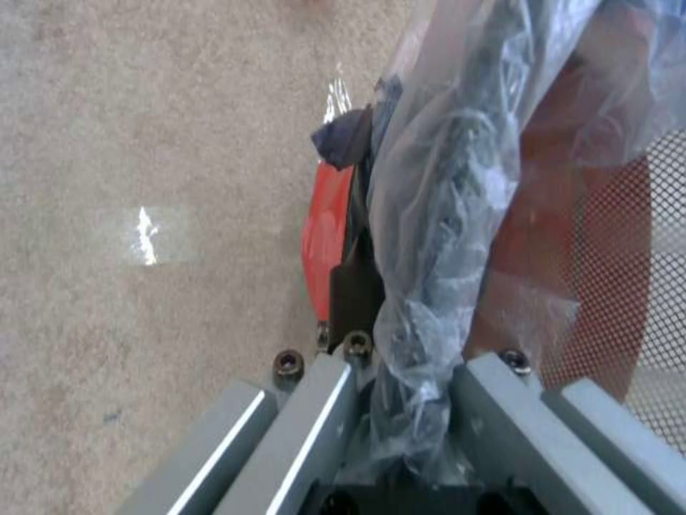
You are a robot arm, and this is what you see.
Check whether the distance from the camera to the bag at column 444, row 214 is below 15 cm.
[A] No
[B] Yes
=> B
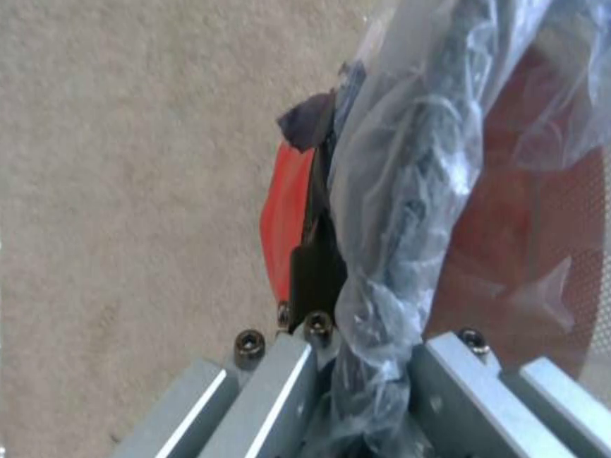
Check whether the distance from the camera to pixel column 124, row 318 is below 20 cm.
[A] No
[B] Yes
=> A
